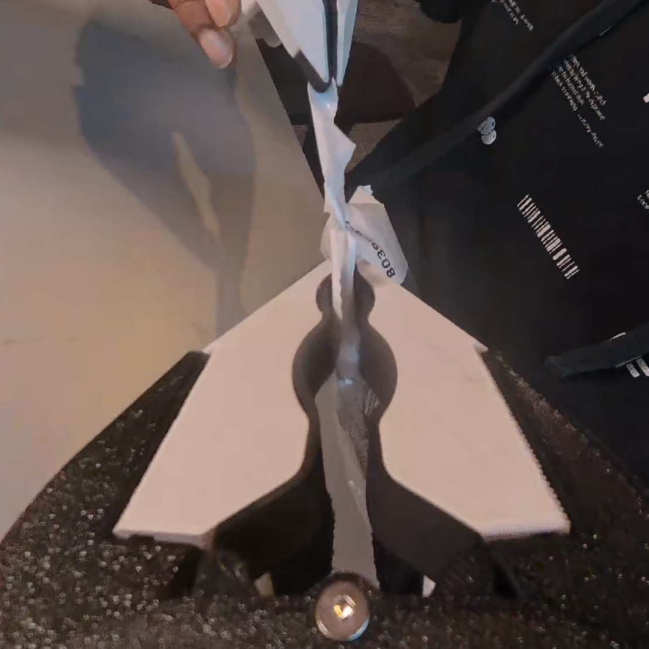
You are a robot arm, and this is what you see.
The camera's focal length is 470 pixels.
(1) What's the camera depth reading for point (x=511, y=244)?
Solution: 0.249 metres.
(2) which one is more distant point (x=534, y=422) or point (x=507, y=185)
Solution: Point (x=507, y=185).
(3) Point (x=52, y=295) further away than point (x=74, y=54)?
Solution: Nope.
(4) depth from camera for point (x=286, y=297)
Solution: 0.114 metres.
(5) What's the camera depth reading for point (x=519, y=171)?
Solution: 0.248 metres.
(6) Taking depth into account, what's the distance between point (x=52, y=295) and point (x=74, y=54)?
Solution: 0.147 metres.
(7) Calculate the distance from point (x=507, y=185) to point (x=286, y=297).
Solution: 0.191 metres.
